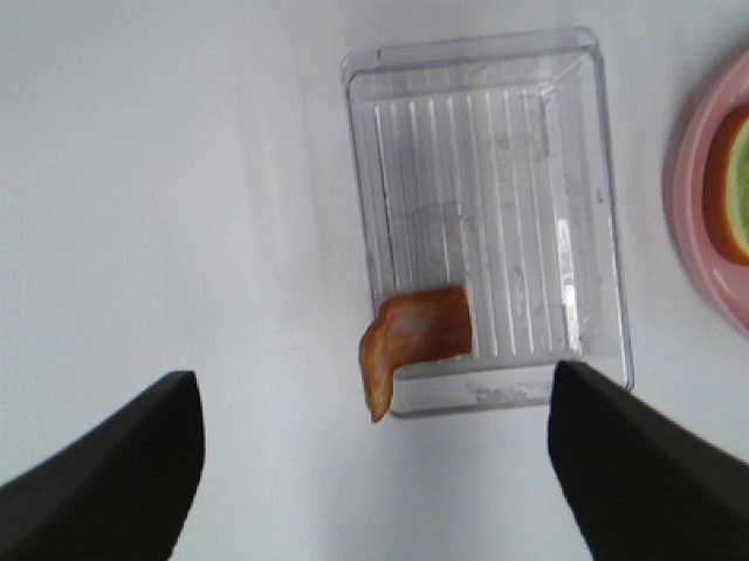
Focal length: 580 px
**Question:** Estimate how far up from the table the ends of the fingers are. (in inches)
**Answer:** About 8.9 inches.

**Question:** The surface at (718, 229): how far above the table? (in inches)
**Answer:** About 0.6 inches.

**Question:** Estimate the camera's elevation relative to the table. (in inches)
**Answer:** About 13.6 inches.

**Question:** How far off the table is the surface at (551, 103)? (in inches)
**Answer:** About 0.0 inches.

